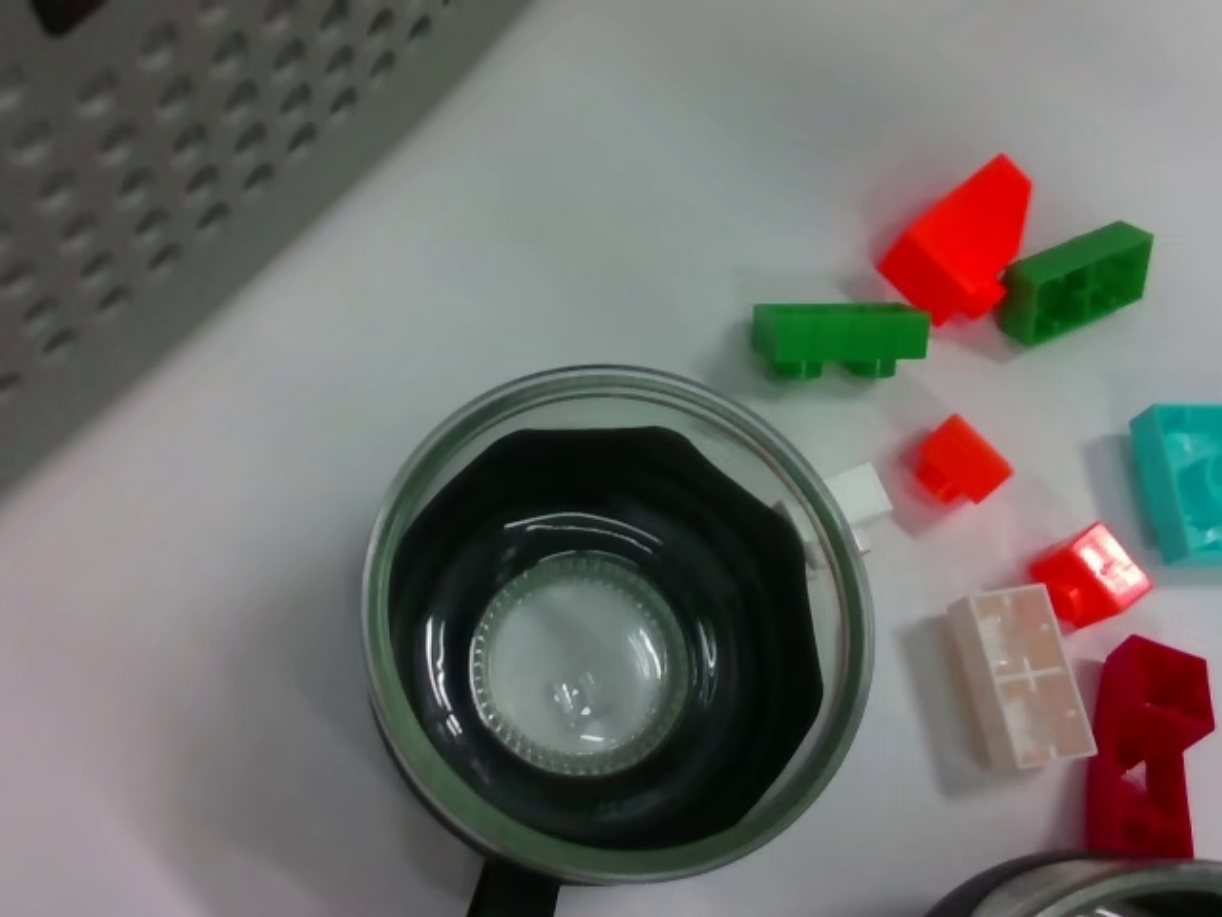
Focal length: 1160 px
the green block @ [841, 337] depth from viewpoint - 22 centimeters
